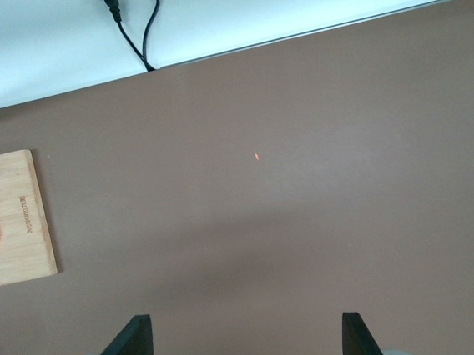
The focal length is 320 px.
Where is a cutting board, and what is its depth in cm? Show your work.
Position in the image: (27, 254)
Edges: (2, 154), (29, 279)
Span in pixels = √((29 − 2)² + (279 − 154)²) = 128 px
True span ≈ 23.4 cm
Depth = focal length × true span ÷ span in pixels = 320 × 23.4 ÷ 128 = 58.5 cm
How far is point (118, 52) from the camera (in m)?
0.58
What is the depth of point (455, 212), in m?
0.57
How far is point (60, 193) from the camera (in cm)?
60.0
